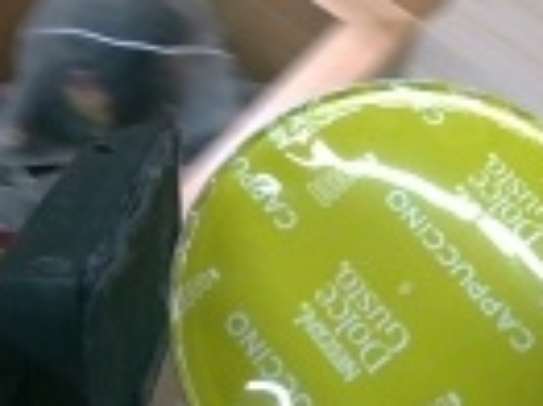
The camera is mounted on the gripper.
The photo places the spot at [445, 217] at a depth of 8 cm.
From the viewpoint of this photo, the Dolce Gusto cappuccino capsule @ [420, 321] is 8 cm away.
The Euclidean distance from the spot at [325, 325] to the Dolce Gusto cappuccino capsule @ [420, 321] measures 1 cm.
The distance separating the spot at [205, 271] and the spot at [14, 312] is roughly 2 cm.
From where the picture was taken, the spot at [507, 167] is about 9 cm away.
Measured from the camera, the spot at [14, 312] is 7 cm away.
